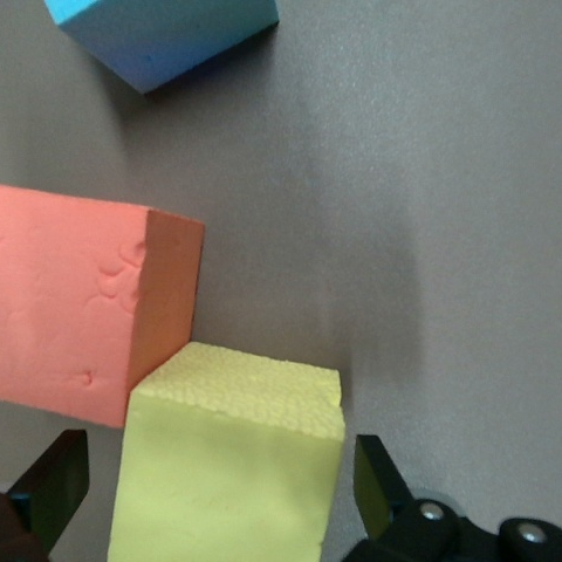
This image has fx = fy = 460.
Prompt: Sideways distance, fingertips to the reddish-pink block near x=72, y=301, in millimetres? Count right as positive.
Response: -38

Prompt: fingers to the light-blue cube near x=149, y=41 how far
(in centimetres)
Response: 14.3

